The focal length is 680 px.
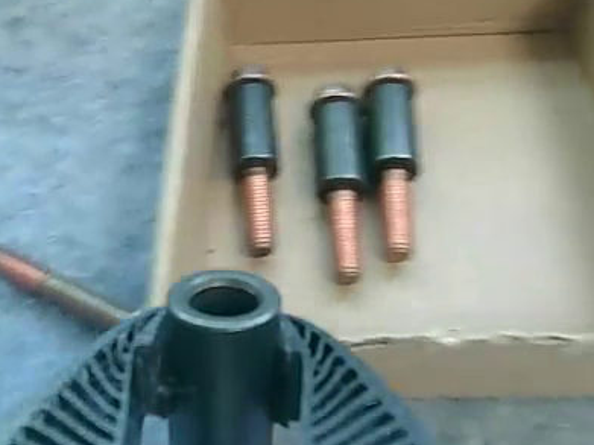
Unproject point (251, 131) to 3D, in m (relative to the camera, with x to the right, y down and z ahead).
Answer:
(-0.016, -0.032, 0.237)

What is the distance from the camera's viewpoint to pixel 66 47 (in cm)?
28.9

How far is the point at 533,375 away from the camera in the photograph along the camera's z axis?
0.601ft

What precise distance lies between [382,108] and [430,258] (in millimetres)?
55

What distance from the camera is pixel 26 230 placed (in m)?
0.239

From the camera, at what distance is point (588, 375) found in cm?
18.4

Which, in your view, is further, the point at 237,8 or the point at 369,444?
the point at 237,8

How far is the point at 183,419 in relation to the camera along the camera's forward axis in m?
0.121

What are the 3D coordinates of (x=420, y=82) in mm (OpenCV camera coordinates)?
(48, -55, 268)

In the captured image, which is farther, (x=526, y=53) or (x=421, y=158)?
(x=526, y=53)

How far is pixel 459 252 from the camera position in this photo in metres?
0.228

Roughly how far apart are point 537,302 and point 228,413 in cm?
13.1

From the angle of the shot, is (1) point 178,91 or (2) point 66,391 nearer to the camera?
(2) point 66,391

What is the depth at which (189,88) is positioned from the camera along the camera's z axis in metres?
0.202

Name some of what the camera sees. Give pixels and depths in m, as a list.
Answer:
- brown cardboard box (517, 357): 0.171 m

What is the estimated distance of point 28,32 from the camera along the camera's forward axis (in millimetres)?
295

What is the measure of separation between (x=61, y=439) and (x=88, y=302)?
0.129 m

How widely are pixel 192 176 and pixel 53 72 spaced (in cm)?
11.5
